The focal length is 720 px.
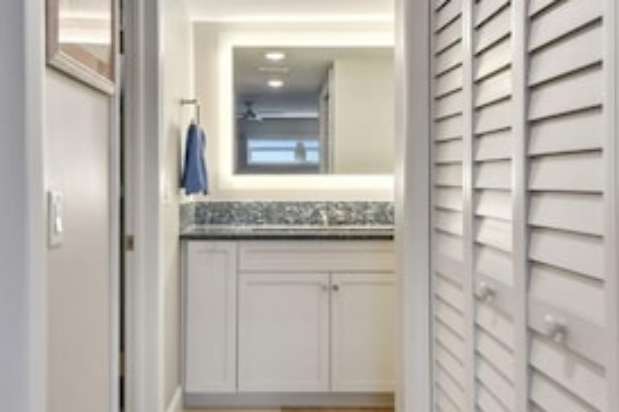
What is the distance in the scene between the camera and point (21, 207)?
1.32m

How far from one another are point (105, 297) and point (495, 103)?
120 cm

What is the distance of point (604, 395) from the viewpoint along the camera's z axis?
1.13m

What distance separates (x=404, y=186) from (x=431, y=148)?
6.1 inches

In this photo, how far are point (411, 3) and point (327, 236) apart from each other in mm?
1622

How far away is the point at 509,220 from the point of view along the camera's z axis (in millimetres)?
1581

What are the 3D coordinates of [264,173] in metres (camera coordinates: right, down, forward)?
(-0.27, -0.20, 4.26)

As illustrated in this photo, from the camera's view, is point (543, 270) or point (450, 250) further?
point (450, 250)

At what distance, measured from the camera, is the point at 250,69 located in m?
4.26

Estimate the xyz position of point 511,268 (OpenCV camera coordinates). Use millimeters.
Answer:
(424, 129, 1550)

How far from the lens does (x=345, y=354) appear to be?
12.3ft

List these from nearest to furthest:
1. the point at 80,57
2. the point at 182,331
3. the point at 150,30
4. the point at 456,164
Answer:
the point at 80,57, the point at 456,164, the point at 150,30, the point at 182,331

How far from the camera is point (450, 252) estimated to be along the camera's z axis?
212cm

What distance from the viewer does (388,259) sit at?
12.2 ft

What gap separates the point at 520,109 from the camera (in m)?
1.42

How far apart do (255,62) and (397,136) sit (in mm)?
2012

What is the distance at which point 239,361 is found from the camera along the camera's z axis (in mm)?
3728

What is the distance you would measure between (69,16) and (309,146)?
2742mm

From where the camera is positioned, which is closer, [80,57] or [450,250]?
[80,57]

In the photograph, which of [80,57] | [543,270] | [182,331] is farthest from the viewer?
[182,331]

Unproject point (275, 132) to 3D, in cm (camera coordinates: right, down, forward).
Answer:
(-21, -44, 427)

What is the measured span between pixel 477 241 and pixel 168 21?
6.73 feet
